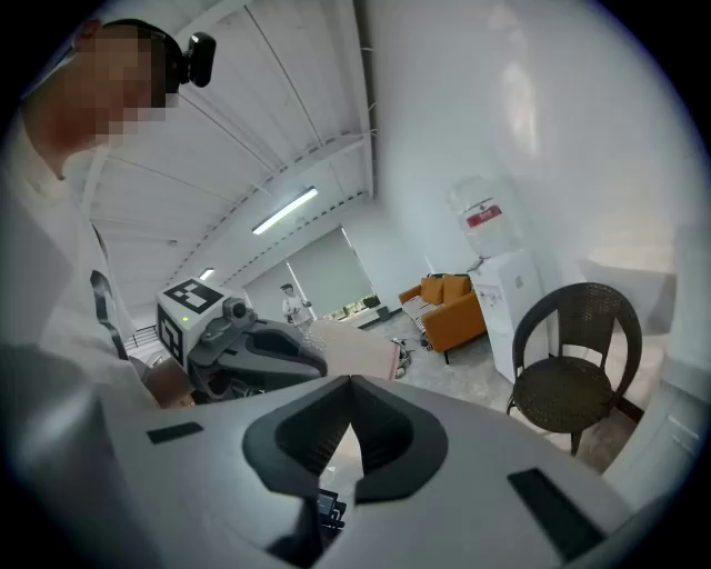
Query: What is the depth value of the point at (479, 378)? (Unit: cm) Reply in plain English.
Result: The point at (479, 378) is at a depth of 105.6 centimeters.
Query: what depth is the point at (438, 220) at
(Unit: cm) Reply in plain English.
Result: In camera coordinates, the point at (438, 220) has a depth of 171.9 centimeters.
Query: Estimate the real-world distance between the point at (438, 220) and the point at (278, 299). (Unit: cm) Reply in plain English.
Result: The distance separating the point at (438, 220) and the point at (278, 299) is roughly 421.5 centimeters.
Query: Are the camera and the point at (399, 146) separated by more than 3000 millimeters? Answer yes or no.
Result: No.
